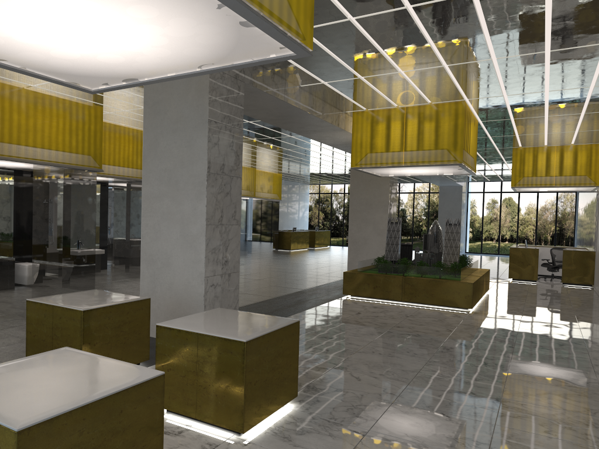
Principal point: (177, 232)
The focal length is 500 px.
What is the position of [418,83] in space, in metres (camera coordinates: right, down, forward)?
(5.90, -3.63, 12.23)

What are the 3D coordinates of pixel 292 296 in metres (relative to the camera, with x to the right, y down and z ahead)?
(3.67, 2.09, 16.13)

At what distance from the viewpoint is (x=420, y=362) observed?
8.93 m

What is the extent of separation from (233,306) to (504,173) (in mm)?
31395

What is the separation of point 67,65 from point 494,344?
1012cm

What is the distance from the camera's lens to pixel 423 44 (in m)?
9.48

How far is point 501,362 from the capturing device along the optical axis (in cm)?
910

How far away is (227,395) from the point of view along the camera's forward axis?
225 inches

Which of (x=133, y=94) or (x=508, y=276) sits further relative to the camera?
(x=508, y=276)

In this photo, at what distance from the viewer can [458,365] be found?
884 centimetres

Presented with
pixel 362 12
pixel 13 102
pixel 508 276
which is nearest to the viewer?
pixel 362 12

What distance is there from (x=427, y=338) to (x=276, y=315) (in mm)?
3566

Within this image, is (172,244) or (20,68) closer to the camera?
(20,68)

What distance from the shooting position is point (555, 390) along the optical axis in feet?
25.0

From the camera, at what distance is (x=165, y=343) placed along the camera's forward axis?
6224 mm

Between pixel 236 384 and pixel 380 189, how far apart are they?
57.0ft

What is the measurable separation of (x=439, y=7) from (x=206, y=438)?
7324mm

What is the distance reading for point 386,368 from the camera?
8532mm

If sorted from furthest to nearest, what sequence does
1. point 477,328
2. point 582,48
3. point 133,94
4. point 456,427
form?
point 133,94 > point 477,328 > point 582,48 > point 456,427

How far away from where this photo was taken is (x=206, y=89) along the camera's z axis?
31.0 feet

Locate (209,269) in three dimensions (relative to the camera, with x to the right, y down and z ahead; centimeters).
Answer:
(60, 73, 967)

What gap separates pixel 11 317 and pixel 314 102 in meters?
9.71

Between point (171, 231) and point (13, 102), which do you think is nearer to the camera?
point (171, 231)
